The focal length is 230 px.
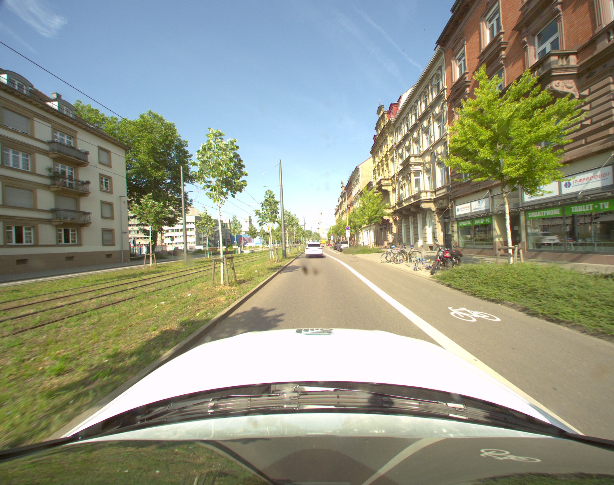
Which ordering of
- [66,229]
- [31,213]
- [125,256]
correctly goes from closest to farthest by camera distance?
[31,213]
[66,229]
[125,256]

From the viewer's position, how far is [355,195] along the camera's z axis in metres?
61.6

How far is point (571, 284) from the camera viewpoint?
15.7 feet

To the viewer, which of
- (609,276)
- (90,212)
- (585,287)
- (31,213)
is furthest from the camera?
(90,212)

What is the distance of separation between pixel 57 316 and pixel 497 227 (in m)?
19.6

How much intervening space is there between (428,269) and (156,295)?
1108cm

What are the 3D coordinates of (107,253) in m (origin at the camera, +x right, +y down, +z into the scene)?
(-24.03, 1.47, 27.11)

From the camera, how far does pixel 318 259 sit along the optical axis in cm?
2092

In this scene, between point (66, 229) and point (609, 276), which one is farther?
point (66, 229)

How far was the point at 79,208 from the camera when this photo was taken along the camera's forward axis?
24.1 metres

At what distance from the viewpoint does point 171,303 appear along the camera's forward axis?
6.34 metres

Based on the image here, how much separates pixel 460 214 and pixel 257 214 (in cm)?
1535

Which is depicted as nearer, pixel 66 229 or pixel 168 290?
pixel 168 290

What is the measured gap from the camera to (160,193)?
34.5m

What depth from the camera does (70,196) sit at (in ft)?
76.6

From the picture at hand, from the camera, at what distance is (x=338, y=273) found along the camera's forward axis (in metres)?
11.2

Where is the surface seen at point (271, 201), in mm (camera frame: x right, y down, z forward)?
(-3077, -3029, 17830)

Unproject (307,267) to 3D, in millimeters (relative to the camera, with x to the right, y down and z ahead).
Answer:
(-251, 1591, 13849)

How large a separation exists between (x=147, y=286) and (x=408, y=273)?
11.3m

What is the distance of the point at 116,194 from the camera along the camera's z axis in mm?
28687

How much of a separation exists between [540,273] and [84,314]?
11215 millimetres

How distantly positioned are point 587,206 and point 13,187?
37057 millimetres

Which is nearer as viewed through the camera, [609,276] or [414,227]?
[609,276]
